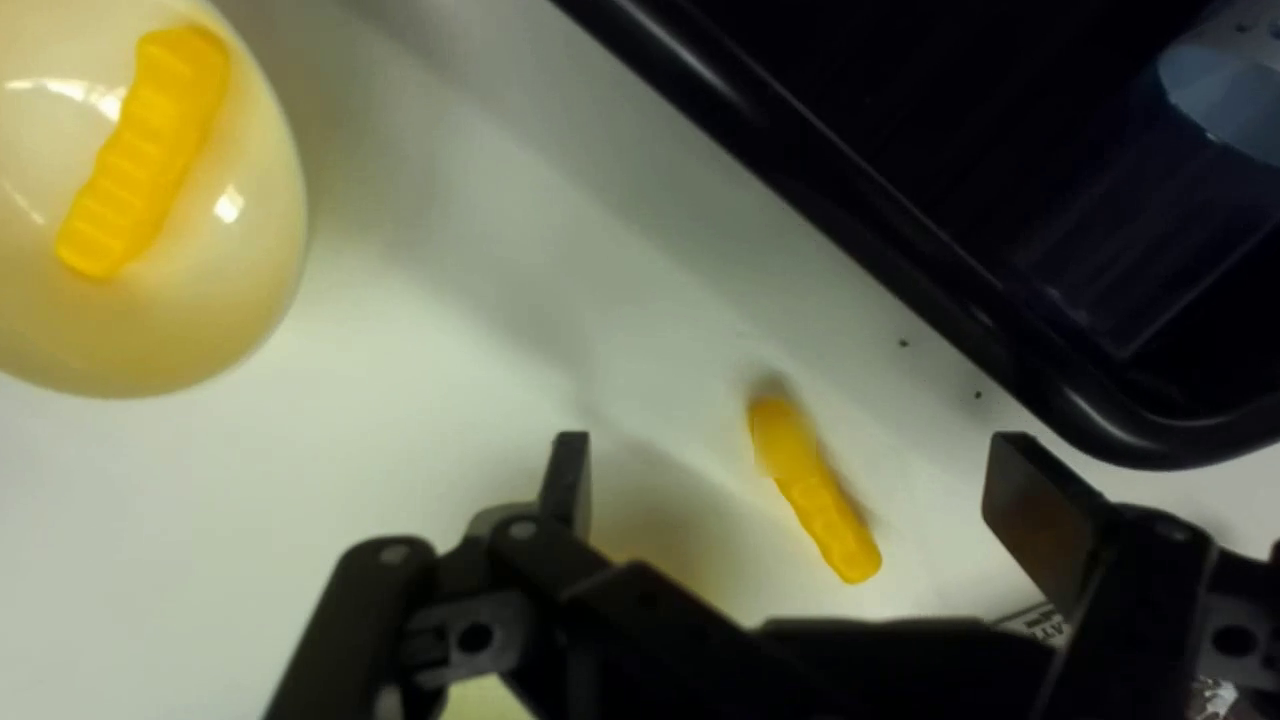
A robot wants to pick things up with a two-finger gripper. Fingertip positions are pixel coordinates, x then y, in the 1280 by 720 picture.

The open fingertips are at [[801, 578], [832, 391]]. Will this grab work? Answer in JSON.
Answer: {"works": false, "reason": "slips"}

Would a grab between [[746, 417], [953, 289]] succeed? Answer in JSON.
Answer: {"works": false, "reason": "slips"}

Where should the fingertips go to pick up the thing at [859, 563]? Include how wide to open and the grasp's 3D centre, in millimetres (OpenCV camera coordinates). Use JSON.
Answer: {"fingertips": [[753, 521], [877, 458]], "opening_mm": 35, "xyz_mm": [43, 33, 185]}

